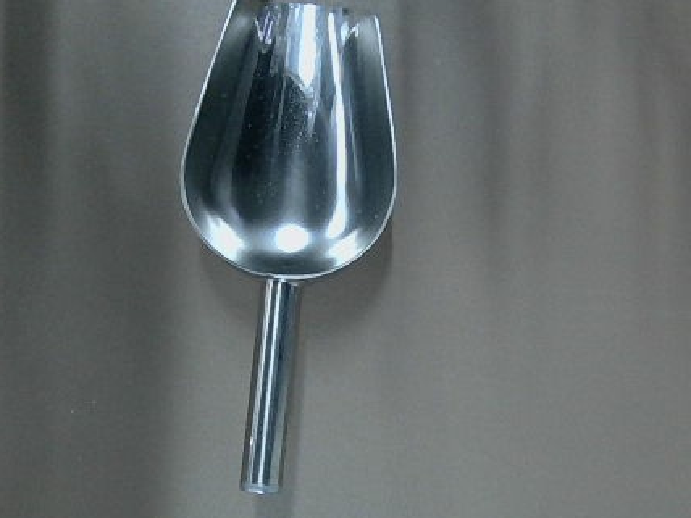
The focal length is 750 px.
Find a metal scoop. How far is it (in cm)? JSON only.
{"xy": [288, 158], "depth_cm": 35.3}
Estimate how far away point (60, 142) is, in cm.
37.1
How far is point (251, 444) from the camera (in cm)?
32.6
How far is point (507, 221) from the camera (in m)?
0.38
